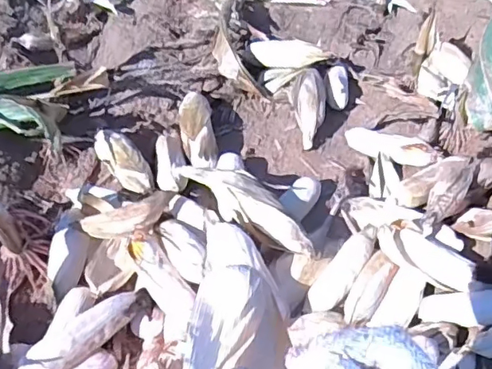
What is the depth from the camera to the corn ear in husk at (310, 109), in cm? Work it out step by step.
Edges: (295, 79), (312, 147)
Real size parallel to the image plane: about 15.7 cm
Size in the image = sqrt((312 - 295)^2 + (147 - 79)^2) = 70 px
Focal length: about 540 px
Depth = focal length * real size / size in the image = 540 * 15.7 / 70 = 121.1 cm
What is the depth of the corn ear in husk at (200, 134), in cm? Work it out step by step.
Edges: (190, 91), (203, 167)
Real size parallel to the image plane: about 16.0 cm
Size in the image = sqrt((203 - 190)^2 + (167 - 91)^2) = 77 px
Depth = focal length * real size / size in the image = 540 * 16.0 / 77 = 112.2 cm
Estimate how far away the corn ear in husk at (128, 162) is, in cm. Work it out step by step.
Edges: (99, 130), (150, 192)
Real size parallel to the image plane: about 15.7 cm
Size in the image = sqrt((150 - 99)^2 + (192 - 130)^2) = 80 px
Depth = focal length * real size / size in the image = 540 * 15.7 / 80 = 106.0 cm
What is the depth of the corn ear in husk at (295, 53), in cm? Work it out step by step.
Edges: (251, 53), (331, 54)
Real size parallel to the image plane: about 19.3 cm
Size in the image = sqrt((331 - 251)^2 + (54 - 53)^2) = 80 px
Depth = focal length * real size / size in the image = 540 * 19.3 / 80 = 130.3 cm
